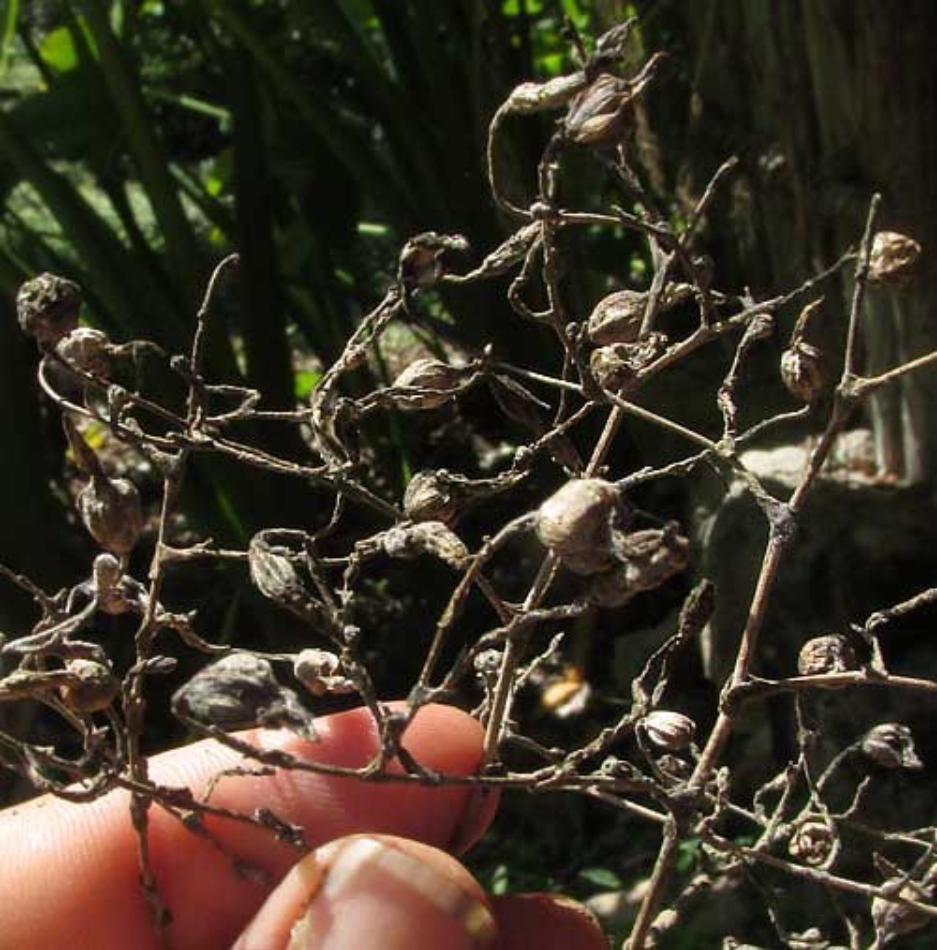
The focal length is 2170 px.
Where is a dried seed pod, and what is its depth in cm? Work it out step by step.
Location: (240, 697)
Edge pixels: (180, 686), (312, 714)
Size in pixels = √((312 - 180)² + (714 - 686)²) = 135 px
Actual size ≈ 1.0 cm
Depth = focal length × actual size / size in pixels = 2170 × 1.0 / 135 = 16.1 cm
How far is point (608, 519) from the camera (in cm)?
15.7
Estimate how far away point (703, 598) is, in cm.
18.1
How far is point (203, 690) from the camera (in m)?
0.161
